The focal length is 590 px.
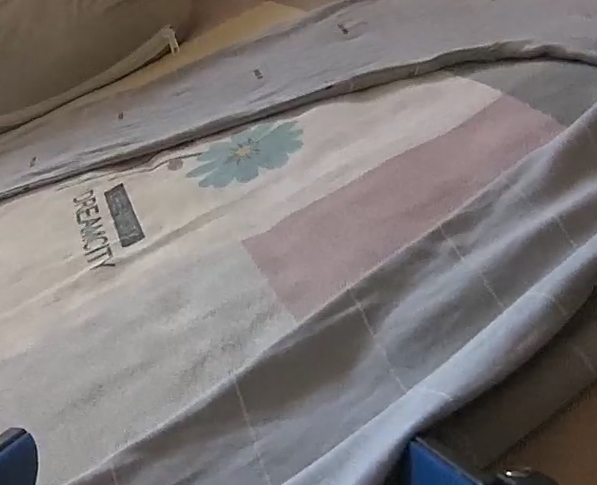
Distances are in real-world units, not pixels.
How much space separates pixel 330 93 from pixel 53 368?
238mm

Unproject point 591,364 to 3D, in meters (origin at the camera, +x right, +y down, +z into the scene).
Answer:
(0.093, 0.035, 0.166)

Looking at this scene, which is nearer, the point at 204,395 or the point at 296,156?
the point at 204,395

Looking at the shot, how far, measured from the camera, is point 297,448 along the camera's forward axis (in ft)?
0.594

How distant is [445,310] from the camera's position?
8.11 inches

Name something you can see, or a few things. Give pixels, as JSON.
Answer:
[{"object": "grey ring cushion", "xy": [59, 17]}]

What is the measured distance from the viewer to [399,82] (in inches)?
14.30

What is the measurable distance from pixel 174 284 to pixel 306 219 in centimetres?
6.9

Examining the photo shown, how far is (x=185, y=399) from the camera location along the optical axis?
0.212 meters

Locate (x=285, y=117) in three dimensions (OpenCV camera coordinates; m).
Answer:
(-0.007, -0.080, 0.372)

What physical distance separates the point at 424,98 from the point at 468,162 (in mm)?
76

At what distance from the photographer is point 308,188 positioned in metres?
0.301

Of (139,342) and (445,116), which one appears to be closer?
(139,342)

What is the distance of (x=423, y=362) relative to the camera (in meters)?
0.193

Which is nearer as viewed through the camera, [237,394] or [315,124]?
[237,394]

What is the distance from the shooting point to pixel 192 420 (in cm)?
19.5

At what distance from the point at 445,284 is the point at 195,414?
0.102 m

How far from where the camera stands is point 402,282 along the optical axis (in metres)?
0.222
